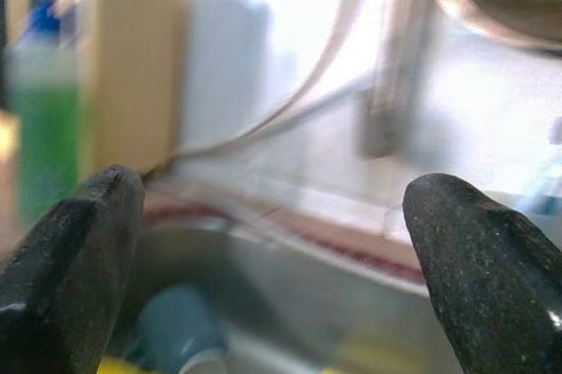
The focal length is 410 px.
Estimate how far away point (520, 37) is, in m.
0.366
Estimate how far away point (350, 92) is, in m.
0.474
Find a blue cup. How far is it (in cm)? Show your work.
Pixel: (180, 343)
Opposite edges: (161, 372), (211, 310)
Size in the image = sqrt((211 - 161)^2 + (372 - 310)^2) = 80 px
Physical size: about 7.9 cm
Depth = focal length * physical size / size in the image = 410 * 7.9 / 80 = 40.5 cm
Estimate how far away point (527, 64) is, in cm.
38.7
